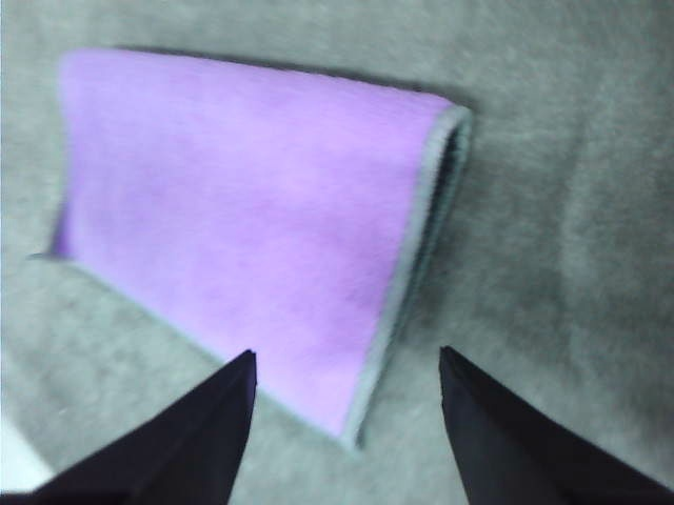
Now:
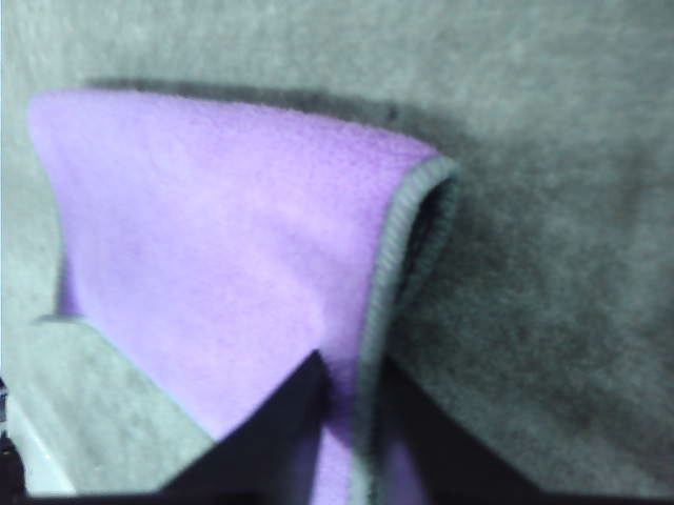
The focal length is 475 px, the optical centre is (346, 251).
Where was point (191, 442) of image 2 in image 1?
[185, 365]
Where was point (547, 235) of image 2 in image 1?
[520, 173]
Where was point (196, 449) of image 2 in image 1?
[191, 372]
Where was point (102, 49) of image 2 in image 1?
[140, 22]
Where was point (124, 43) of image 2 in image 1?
[167, 19]
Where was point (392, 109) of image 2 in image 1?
[416, 87]
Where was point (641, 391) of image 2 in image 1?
[573, 271]
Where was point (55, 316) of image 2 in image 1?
[46, 256]
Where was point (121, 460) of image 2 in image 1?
[94, 398]
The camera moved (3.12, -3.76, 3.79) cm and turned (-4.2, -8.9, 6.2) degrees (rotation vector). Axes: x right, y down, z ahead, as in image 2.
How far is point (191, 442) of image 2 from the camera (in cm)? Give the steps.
Match in image 1: (185, 365)
Lens distortion: small
With the camera's turn undone = (185, 365) rotated by (4.2, 8.9, -6.2) degrees = (276, 337)
Disparity in y = 337 - 442 = -105 px
Pixels from centre = 337 - 251 = 86 px
Depth = (focal length * move down - pixels from centre * move ahead) / disparity = (475 * (-3.76) - 86 * 3.79) / (-105) = (-1786 - 325.94) / (-105) = -2111.94 / (-105) = 20.1 cm
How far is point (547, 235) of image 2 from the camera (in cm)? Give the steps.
Match in image 1: (520, 173)
Lens distortion: small
With the camera's turn undone = (520, 173) rotated by (4.2, 8.9, -6.2) degrees = (601, 105)
Disparity in y = 105 - 235 = -130 px
Pixels from centre = 105 - 251 = -146 px
Depth = (focal length * move down - pixels from centre * move ahead) / disparity = (475 * (-3.76) - (-146) * 3.79) / (-130) = (-1786 - (-553.34)) / (-130) = -1232.66 / (-130) = 9.5 cm
